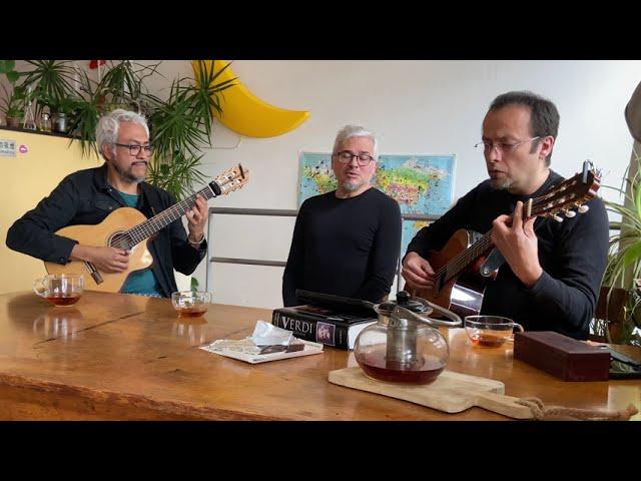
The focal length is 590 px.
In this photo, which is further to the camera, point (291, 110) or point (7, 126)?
point (291, 110)

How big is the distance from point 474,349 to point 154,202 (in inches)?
78.9

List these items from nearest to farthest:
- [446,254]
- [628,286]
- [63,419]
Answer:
[63,419] < [446,254] < [628,286]

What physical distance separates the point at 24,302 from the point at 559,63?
376 cm

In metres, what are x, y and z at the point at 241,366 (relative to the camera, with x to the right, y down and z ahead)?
(-0.18, 0.28, 1.31)

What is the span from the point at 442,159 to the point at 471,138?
0.85ft

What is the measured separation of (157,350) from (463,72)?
3639 mm

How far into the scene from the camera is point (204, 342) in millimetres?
1532

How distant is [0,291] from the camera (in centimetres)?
371

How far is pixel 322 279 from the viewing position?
267 centimetres

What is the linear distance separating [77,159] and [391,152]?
2365mm

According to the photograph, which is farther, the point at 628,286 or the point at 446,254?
the point at 628,286

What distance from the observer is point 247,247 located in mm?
5078

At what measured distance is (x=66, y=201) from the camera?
9.29 ft

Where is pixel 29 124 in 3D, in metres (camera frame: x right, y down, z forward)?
(-1.96, -0.78, 3.96)

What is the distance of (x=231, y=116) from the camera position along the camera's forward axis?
5004 mm

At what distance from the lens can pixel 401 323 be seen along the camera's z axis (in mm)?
1135

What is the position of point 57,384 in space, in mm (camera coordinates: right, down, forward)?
(-523, 286, 1165)

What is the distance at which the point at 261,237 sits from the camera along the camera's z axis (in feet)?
16.5

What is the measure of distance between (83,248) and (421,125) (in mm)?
2783

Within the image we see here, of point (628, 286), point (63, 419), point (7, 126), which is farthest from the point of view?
point (7, 126)

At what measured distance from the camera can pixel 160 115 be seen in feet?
15.9

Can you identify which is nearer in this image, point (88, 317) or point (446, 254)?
point (88, 317)
